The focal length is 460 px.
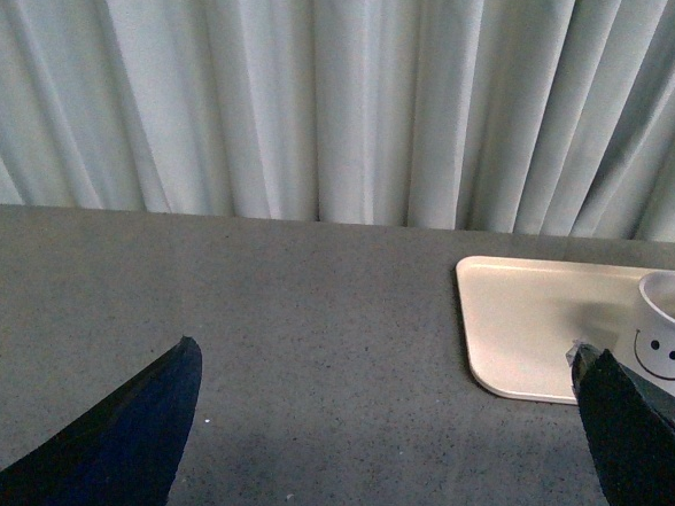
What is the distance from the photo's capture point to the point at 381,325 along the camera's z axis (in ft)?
1.575

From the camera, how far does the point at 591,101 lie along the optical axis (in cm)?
53.8

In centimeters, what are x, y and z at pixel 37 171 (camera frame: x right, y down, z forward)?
(-46.5, -12.6, 70.8)

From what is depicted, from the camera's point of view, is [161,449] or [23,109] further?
[23,109]

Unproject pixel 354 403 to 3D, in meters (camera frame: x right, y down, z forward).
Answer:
(0.014, 0.128, 0.387)

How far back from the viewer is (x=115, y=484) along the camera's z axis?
7.0 centimetres

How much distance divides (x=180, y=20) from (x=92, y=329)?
39.1 cm

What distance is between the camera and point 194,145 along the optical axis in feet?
2.203

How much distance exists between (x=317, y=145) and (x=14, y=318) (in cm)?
41.8

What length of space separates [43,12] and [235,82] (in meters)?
0.245

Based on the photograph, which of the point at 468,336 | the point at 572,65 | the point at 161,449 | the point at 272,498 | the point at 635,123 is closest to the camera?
the point at 161,449

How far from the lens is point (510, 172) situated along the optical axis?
606 mm

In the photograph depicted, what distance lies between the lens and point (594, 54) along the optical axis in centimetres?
49.9

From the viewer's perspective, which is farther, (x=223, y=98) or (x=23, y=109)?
(x=23, y=109)

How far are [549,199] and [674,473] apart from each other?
0.614 meters

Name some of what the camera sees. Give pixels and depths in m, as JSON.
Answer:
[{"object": "plate", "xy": [526, 320], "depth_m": 0.486}]

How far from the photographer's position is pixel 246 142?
0.625 m

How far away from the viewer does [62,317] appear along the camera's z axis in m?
0.490
